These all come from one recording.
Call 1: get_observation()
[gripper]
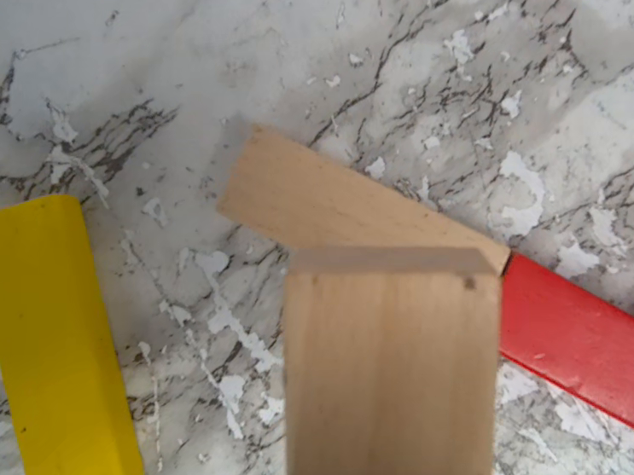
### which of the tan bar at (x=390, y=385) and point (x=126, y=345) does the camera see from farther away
In this photo, of the tan bar at (x=390, y=385) and point (x=126, y=345), the more distant one is point (x=126, y=345).

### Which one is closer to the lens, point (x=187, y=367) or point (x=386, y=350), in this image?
Looking at point (x=187, y=367) and point (x=386, y=350), the camera sits closer to point (x=386, y=350).

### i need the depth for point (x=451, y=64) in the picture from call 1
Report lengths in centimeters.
The distance from the camera to point (x=451, y=64) in the picture from call 1 is 19.0 centimetres.

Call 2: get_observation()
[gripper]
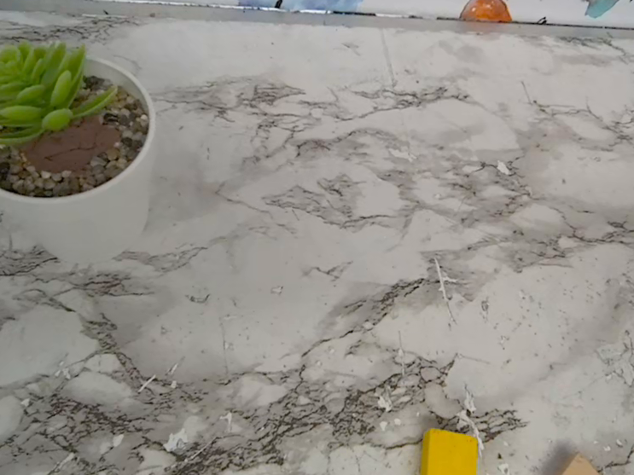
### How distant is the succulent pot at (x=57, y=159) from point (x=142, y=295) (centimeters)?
The estimated distance from the succulent pot at (x=57, y=159) to point (x=142, y=295) is 9.6 centimetres.

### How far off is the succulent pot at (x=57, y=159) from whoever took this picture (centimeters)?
The distance between the lens and the succulent pot at (x=57, y=159) is 30.0 centimetres.

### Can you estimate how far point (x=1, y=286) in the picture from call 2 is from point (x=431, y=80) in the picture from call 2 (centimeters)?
Straight-line distance, point (x=431, y=80) in the picture from call 2 to point (x=1, y=286) in the picture from call 2: 34.1 centimetres.

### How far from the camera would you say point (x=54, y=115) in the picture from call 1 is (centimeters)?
From where the picture was taken, point (x=54, y=115) in the picture from call 1 is about 20.4 centimetres away.

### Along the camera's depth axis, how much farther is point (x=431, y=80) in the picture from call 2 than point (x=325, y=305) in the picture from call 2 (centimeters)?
Taking point (x=325, y=305) in the picture from call 2 as the reference, point (x=431, y=80) in the picture from call 2 is farther away by 10.2 centimetres.

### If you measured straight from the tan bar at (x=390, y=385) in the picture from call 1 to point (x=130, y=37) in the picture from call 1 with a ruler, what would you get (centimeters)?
The straight-line distance between the tan bar at (x=390, y=385) in the picture from call 1 and point (x=130, y=37) in the picture from call 1 is 16.5 centimetres.

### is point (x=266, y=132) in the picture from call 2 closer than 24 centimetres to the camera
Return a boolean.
false

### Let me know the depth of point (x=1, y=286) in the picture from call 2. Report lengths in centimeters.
The camera depth at point (x=1, y=286) in the picture from call 2 is 35.4 centimetres.

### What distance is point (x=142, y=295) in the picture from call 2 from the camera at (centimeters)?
The distance from the camera to point (x=142, y=295) in the picture from call 2 is 36.2 centimetres.

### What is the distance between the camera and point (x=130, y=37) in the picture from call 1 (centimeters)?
Point (x=130, y=37) in the picture from call 1 has a depth from the camera of 20.0 centimetres.

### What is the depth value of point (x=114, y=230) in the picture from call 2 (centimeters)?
The distance between the lens and point (x=114, y=230) in the picture from call 2 is 33.9 centimetres.

